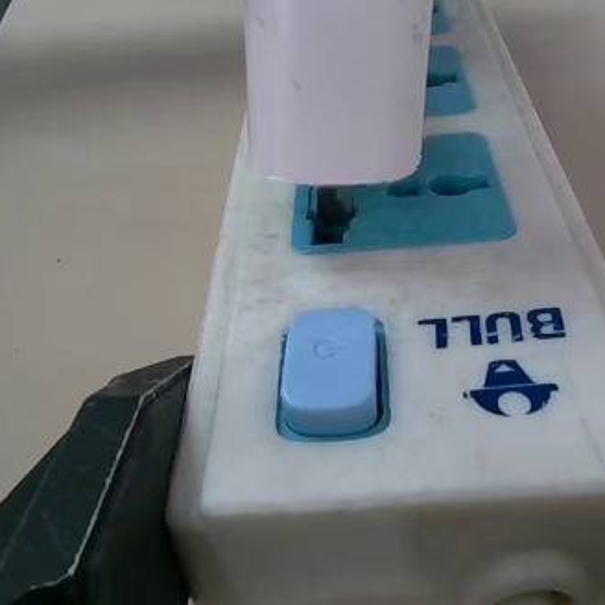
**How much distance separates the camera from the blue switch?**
Estimated at 7.8cm.

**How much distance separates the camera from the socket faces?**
Estimated at 11.1cm.

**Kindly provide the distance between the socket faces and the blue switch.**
They're about 4.5cm apart.

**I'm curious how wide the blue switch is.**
1.1cm

